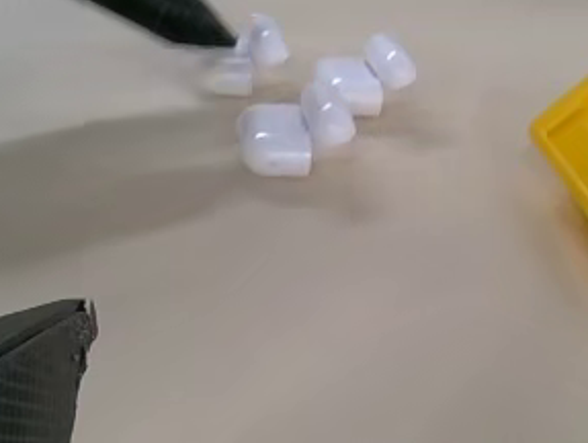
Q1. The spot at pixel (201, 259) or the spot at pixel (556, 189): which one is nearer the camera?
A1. The spot at pixel (201, 259)

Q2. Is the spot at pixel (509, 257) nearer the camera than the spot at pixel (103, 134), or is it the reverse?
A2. The spot at pixel (509, 257)

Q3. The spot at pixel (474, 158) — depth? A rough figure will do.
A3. 17 in

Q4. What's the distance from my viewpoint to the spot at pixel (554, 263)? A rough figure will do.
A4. 14 in

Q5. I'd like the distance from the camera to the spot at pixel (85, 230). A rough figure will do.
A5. 13 in

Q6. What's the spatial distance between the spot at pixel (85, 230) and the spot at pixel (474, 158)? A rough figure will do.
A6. 8 in

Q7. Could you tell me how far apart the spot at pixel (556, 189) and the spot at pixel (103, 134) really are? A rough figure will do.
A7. 9 in

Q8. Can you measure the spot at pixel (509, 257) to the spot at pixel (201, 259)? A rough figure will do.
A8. 5 in

